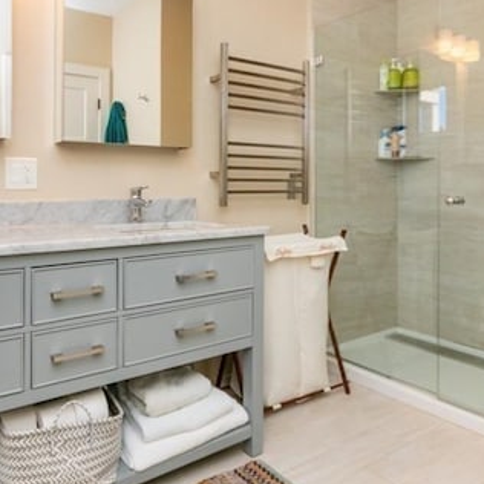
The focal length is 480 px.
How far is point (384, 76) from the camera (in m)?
2.932
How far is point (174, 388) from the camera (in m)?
1.646
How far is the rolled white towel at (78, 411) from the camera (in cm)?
141.4
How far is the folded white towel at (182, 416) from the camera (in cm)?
162.0
